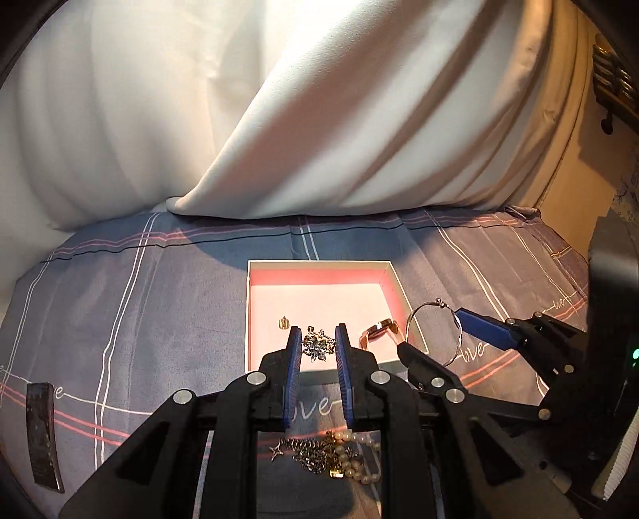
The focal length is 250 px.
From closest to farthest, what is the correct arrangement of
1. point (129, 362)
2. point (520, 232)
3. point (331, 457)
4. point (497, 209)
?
point (331, 457), point (129, 362), point (520, 232), point (497, 209)

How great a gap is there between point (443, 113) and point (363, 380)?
0.38 m

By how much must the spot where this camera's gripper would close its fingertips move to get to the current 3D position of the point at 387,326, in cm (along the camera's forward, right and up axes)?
(15.5, 8.3, -3.5)

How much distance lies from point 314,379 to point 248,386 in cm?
17.9

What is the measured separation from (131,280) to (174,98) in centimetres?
28.2

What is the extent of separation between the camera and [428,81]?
0.644 ft

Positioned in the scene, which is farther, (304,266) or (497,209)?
(497,209)

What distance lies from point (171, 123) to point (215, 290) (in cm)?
25.6

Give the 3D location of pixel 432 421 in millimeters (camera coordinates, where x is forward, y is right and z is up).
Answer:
(62, 37, -50)

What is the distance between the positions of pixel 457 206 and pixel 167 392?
2.352 ft

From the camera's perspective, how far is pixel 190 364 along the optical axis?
239mm

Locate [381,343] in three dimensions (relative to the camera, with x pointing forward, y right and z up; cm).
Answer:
(30.0, 8.0, -9.7)

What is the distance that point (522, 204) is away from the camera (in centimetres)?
66.8

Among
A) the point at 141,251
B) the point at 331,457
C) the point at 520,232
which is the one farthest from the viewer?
the point at 520,232

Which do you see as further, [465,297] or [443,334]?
[465,297]

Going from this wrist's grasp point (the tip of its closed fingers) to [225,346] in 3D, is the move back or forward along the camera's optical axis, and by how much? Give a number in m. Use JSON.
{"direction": "forward", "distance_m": 0.133}

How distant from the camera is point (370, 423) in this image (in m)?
0.06

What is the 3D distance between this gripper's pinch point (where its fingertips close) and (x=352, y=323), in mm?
195

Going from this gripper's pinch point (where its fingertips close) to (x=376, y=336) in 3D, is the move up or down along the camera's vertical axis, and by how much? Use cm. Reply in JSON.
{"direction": "down", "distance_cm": 5.2}

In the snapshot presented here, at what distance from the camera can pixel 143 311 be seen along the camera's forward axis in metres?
0.28

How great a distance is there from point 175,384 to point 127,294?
173 mm

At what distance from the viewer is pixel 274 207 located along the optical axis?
36.3cm

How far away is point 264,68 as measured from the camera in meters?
0.23

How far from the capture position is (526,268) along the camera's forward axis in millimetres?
446

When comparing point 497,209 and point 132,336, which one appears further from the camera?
point 497,209

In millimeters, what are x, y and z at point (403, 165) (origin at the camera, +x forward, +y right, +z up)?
(334, 128, 157)

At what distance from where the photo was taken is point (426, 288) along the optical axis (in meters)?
0.37
